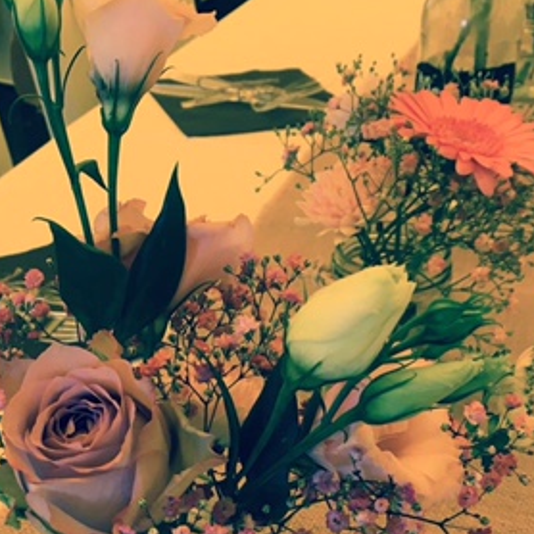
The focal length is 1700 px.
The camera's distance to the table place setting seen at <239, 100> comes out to 139.3 centimetres.
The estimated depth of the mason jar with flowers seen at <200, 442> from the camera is 59.4 centimetres.
